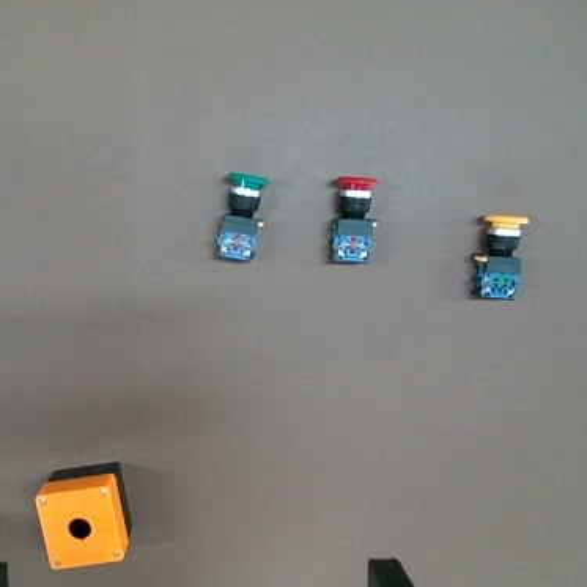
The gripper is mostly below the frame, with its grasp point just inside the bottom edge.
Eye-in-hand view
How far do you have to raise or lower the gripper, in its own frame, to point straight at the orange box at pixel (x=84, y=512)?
142 millimeters down

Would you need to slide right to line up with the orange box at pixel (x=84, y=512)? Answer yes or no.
no

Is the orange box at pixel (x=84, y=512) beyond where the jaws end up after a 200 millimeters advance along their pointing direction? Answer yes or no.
yes

